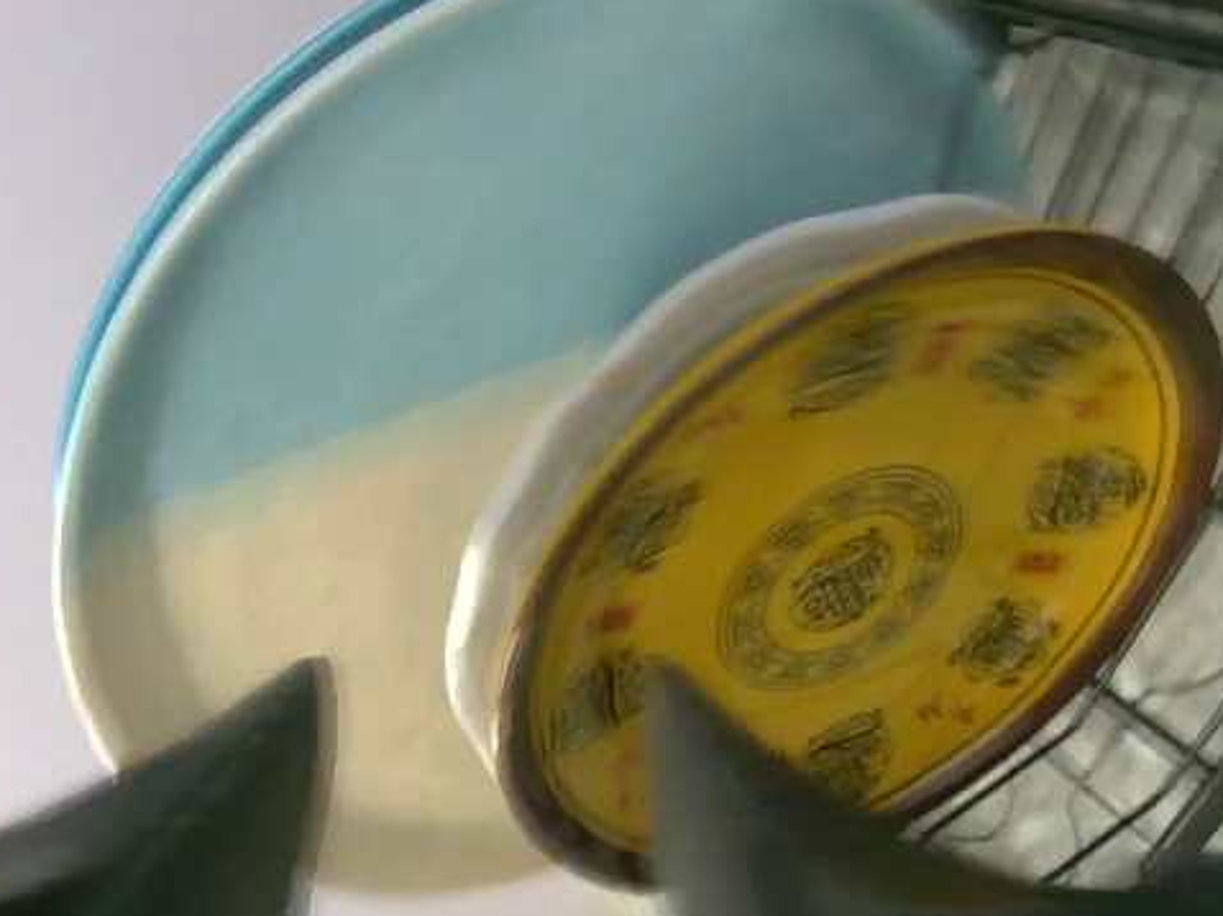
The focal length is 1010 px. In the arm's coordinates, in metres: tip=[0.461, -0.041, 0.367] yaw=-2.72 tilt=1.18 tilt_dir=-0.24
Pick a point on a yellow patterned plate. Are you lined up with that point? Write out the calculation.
Yellow patterned plate: at (907, 502)
Where the gripper would land if it went straight down: (1076, 570)
Gap right in the image ≈ -0.008 m
Gap up in the image ≈ 0.018 m
Image right, in the arm's axes = (cos(yaw), sin(yaw)) = (cos(-2.72), sin(-2.72)) = (-0.912, -0.409)
Image up, in the arm's axes = (-sin(yaw), cos(yaw)) = (0.409, -0.912)
Move = gap right * image right + gap up * image up = -0.008 * (-0.912, -0.409) + 0.018 * (0.409, -0.912) = (0.015, -0.013) m
Goal = tip + move = (0.461, -0.041) + (0.015, -0.013) = (0.476, -0.054) m
Distance to move = sqrt(0.015^2 + (-0.013)^2) = 0.01985 m
Lined up (within 0.02 m)? 0.01985 < 0.02, so yes
